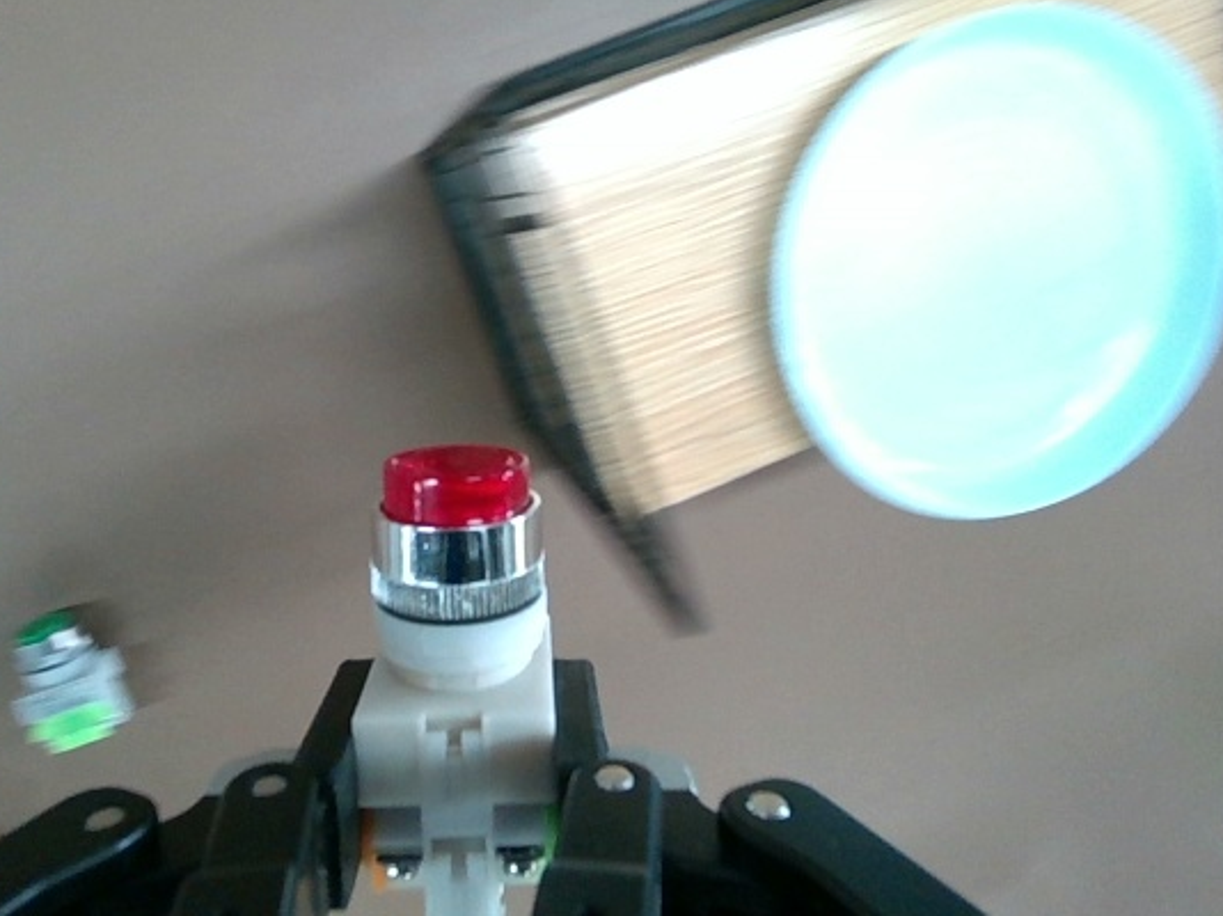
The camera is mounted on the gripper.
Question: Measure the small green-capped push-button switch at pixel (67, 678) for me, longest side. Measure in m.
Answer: 0.068 metres

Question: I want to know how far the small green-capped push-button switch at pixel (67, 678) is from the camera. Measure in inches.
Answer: 17.4 inches

